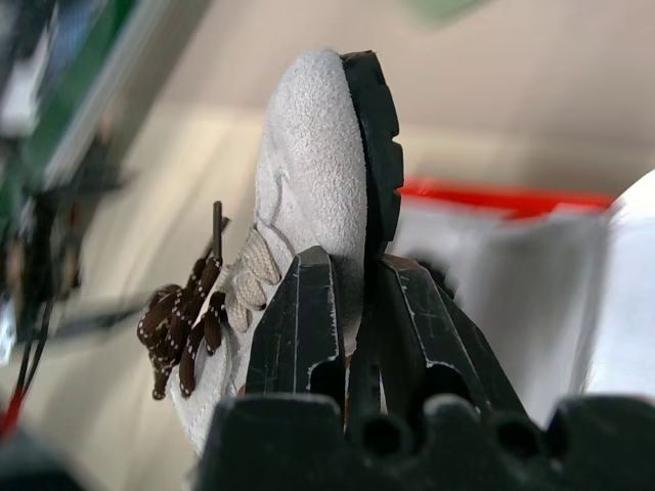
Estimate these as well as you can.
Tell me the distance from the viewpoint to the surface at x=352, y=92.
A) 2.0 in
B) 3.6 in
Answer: B) 3.6 in
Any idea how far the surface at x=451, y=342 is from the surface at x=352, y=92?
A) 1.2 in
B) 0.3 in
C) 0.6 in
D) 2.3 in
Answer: D) 2.3 in
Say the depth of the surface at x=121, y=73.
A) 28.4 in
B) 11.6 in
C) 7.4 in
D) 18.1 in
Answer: D) 18.1 in
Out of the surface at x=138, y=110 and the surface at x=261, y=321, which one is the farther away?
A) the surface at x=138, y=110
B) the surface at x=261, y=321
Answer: A) the surface at x=138, y=110
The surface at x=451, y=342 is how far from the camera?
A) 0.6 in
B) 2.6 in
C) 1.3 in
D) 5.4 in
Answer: B) 2.6 in
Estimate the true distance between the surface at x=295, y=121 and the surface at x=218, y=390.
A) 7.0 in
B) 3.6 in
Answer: B) 3.6 in
